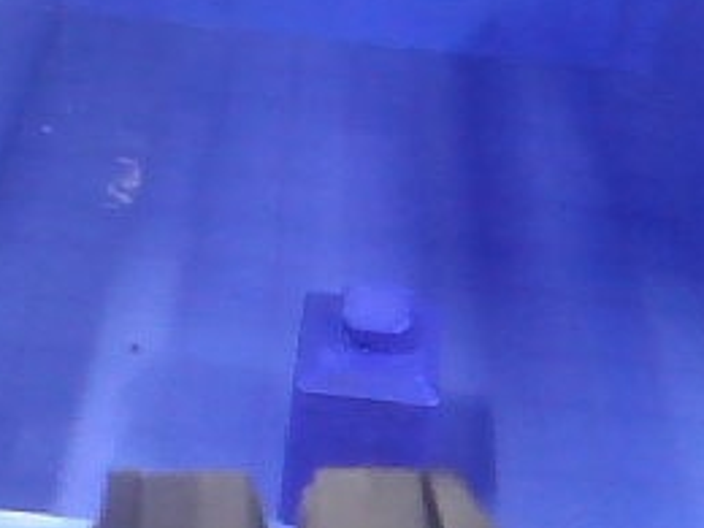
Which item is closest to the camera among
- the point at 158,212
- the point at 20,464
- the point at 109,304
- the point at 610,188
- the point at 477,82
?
the point at 20,464

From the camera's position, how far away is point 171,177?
1.943 ft

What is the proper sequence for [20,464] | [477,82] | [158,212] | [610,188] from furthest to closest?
[477,82] → [610,188] → [158,212] → [20,464]

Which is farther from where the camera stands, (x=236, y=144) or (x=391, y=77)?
(x=391, y=77)

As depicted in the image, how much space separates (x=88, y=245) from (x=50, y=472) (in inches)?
4.69

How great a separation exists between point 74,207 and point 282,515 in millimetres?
184

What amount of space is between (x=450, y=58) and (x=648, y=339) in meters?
0.20

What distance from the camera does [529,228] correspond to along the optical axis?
1.966ft

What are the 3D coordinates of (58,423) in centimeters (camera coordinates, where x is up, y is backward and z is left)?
(-5.8, -48.2, 10.6)

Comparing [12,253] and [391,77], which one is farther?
[391,77]

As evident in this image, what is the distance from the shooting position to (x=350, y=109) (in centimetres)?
64.7

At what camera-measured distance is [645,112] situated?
2.206 ft

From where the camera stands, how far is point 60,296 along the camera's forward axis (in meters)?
0.53

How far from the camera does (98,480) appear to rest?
468mm

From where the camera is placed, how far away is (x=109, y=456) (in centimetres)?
47.5

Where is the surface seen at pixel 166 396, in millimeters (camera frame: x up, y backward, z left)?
(-49, -498, 69)

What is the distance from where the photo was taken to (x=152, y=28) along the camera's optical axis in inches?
26.55

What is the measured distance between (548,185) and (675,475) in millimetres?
168

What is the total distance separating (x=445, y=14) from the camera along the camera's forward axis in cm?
67.4

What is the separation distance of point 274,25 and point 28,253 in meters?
0.20

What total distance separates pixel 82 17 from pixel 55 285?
0.19 m

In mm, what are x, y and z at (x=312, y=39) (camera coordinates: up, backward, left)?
(116, -685, 20)

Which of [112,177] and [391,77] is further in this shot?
[391,77]
